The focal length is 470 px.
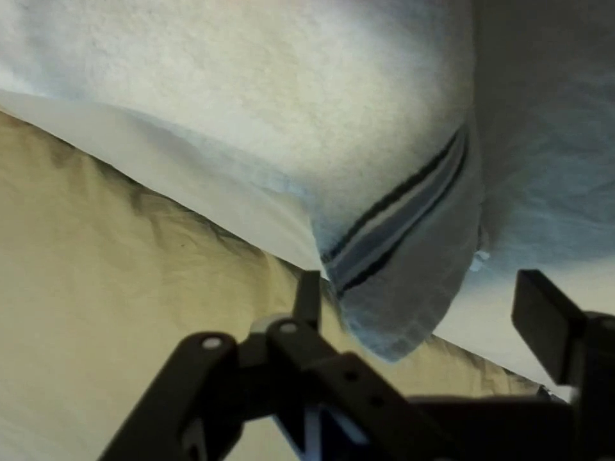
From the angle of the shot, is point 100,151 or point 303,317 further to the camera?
point 100,151

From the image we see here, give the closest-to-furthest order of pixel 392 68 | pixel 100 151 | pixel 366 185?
pixel 392 68
pixel 366 185
pixel 100 151

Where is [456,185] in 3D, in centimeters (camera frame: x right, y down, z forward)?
(4.9, -1.5, 15.1)

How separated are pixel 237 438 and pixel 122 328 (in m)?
0.231

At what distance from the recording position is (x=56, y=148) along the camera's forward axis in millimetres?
304

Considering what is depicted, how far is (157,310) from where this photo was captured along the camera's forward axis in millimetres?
319

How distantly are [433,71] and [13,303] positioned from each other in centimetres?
30.8

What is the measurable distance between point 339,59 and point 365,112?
0.055 feet

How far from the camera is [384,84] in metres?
0.129

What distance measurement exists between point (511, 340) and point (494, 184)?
12.3 centimetres

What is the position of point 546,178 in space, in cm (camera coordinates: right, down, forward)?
(9.4, -2.0, 18.0)

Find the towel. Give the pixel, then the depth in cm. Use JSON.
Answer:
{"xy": [306, 96], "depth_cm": 14.7}

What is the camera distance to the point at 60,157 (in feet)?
0.999

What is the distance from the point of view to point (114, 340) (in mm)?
322

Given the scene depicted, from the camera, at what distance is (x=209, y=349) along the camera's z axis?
0.361 feet

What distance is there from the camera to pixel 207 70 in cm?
15.4

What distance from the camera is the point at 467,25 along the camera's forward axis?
119 millimetres

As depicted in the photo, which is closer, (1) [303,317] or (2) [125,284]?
(1) [303,317]
